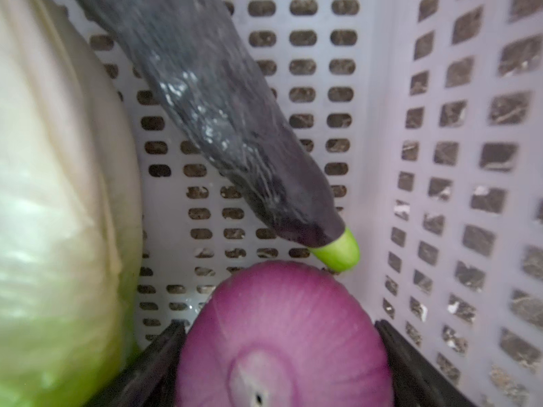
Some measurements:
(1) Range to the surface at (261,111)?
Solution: ~6.9 centimeters
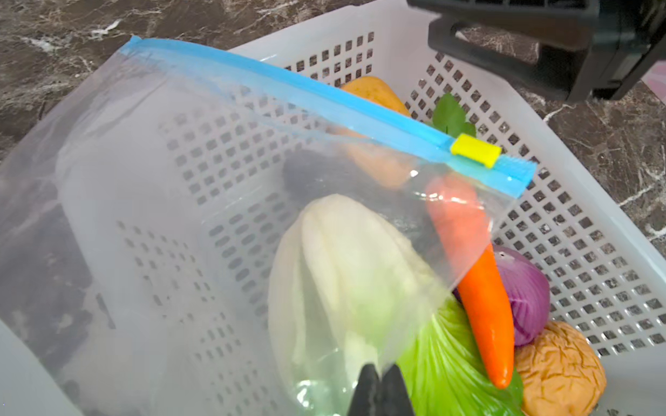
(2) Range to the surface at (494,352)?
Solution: ~19.6 centimeters
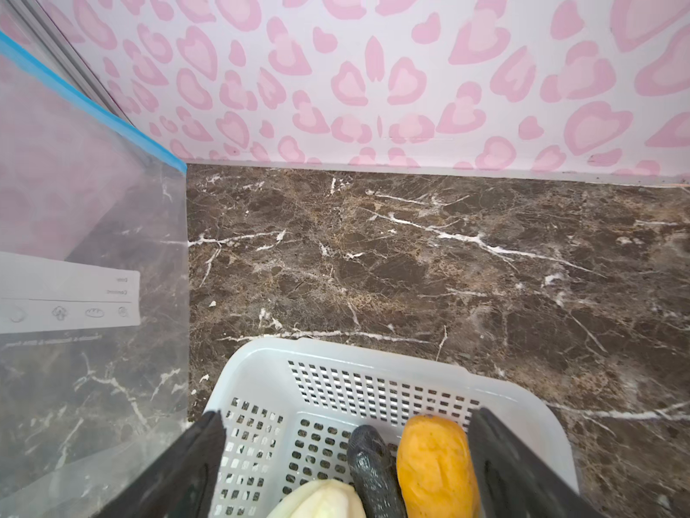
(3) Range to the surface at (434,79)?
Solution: ~41.9 centimeters
